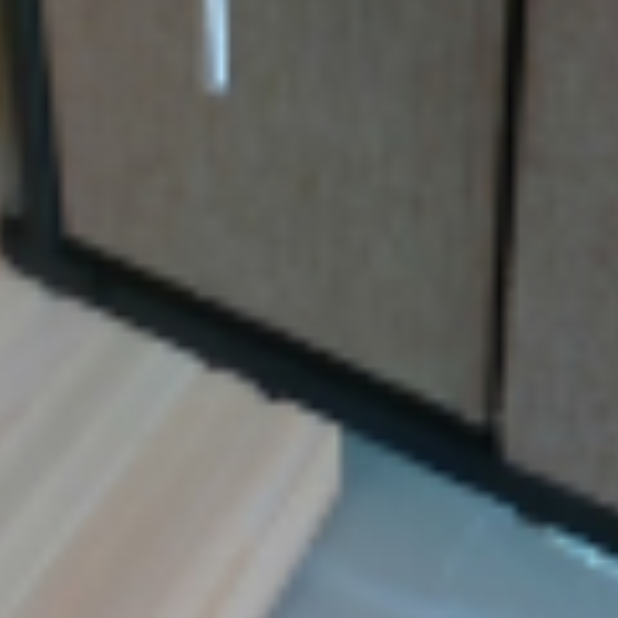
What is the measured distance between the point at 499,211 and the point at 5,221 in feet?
0.773

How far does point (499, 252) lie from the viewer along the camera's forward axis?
45.8 cm

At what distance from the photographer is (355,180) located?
480 millimetres

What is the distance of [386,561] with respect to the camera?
955 millimetres

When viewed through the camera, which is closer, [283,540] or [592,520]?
[592,520]

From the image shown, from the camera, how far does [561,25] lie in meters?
0.416

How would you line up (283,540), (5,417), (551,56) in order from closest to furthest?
(551,56) < (5,417) < (283,540)

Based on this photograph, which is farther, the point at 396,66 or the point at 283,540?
the point at 283,540

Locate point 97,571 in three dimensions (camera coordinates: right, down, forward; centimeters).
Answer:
(-11.3, 10.5, 69.0)

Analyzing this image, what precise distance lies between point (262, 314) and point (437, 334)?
0.263 feet

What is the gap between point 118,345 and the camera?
671mm

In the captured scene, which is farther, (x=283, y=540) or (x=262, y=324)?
(x=283, y=540)

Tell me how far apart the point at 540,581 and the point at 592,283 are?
51.9cm

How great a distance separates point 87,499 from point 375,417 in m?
0.218

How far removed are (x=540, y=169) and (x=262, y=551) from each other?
0.469 metres

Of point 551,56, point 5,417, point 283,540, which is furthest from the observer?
point 283,540

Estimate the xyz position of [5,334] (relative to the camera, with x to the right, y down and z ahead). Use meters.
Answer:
(-0.138, 0.009, 0.589)

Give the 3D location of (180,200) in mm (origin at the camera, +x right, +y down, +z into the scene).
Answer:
(-53, -33, 525)

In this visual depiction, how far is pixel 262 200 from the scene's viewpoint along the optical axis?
1.655ft

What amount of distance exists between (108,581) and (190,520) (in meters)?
0.079

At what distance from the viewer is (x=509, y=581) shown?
36.66 inches

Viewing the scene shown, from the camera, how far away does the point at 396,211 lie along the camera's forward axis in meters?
0.475

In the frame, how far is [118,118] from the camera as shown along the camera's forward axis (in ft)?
1.724
